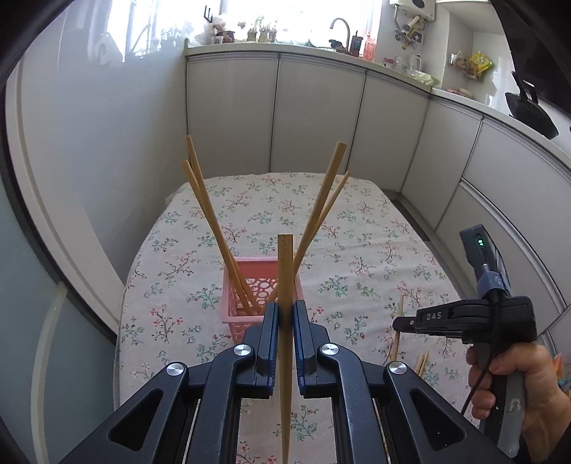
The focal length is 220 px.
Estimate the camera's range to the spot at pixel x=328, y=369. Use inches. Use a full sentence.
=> The range from the camera to the spot at pixel x=328, y=369 is 2.9 in.
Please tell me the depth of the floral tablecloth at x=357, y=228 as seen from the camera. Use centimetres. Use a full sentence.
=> Along the camera's viewing axis, the floral tablecloth at x=357, y=228 is 47.8 cm out.
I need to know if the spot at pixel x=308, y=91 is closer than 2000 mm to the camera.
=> yep
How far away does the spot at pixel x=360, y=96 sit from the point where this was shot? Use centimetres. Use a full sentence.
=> The distance from the camera to the spot at pixel x=360, y=96 is 81.1 cm.
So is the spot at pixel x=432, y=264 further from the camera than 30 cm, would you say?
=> yep
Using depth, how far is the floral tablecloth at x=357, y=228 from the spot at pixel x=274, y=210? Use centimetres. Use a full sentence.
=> The actual distance between the floral tablecloth at x=357, y=228 and the spot at pixel x=274, y=210 is close to 19.2 cm.
